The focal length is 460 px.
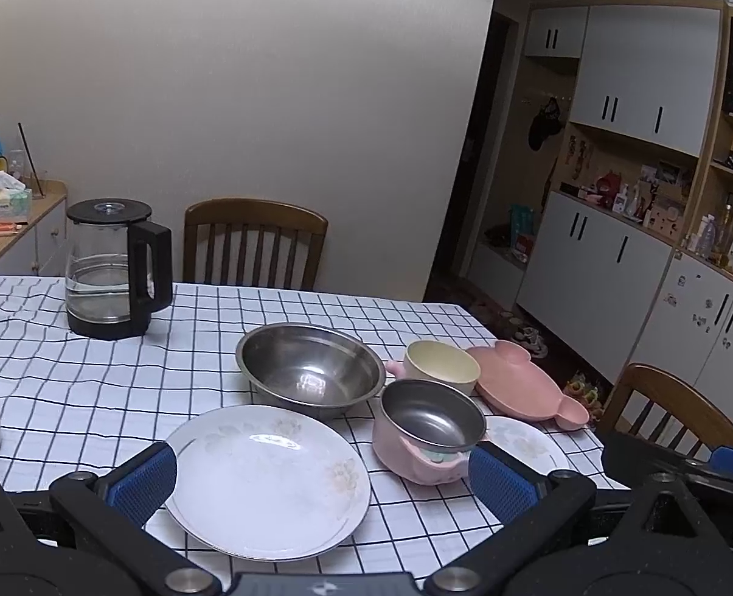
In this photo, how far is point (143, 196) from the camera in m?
1.252

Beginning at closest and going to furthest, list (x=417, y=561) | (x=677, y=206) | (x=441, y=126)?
(x=417, y=561), (x=441, y=126), (x=677, y=206)

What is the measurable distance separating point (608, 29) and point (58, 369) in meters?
3.019

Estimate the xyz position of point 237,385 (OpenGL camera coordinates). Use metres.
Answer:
(-0.165, -0.111, -0.560)

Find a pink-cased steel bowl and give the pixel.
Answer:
[429,431]

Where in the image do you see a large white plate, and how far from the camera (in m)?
(268,483), 0.416 m

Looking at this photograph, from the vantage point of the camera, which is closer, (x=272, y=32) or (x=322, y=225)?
(x=272, y=32)

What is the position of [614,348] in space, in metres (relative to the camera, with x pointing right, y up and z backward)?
(1.338, -0.242, -2.182)

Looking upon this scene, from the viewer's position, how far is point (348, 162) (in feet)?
4.708

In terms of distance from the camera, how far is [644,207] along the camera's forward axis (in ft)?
7.619

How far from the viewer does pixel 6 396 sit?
406mm

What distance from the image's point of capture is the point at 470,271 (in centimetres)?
349.3

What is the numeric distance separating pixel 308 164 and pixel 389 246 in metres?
0.418

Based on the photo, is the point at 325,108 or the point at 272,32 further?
the point at 325,108

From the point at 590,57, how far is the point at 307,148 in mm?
2085

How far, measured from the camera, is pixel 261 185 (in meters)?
1.372

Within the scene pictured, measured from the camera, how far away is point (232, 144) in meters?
1.286

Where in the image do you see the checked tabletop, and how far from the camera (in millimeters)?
(86, 382), 477 millimeters

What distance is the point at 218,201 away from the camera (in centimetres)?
129.5

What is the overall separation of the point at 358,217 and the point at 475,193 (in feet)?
6.933
